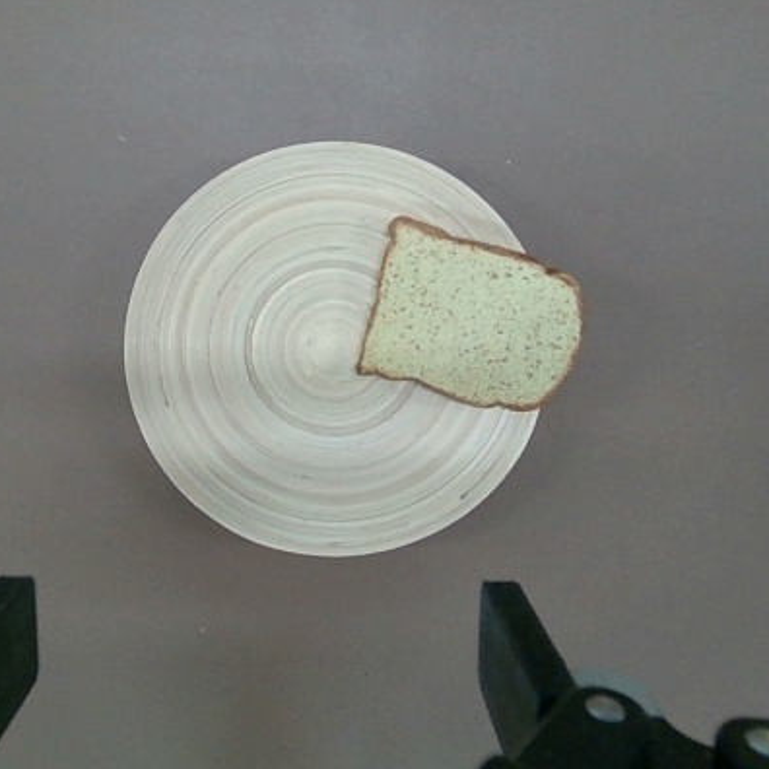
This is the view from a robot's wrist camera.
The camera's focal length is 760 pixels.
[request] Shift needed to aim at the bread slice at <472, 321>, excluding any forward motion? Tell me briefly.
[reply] Approximately 0.122 meters to the right and 0.024 meters up.
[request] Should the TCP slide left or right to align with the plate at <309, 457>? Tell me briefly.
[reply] Right!
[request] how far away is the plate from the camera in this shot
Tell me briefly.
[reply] Roughly 0.565 meters from the viewpoint.
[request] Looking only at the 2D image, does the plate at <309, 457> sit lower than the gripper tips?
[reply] No.
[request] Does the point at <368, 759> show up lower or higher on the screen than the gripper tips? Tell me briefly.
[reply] In the image, the point at <368, 759> appears lower than the gripper tips.
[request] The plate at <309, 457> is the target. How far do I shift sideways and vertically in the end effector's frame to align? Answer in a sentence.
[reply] It's 0.010 meters to the right and 0.082 meters down in the gripper's frame.
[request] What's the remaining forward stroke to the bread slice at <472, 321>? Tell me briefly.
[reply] Approximately 0.355 meters.
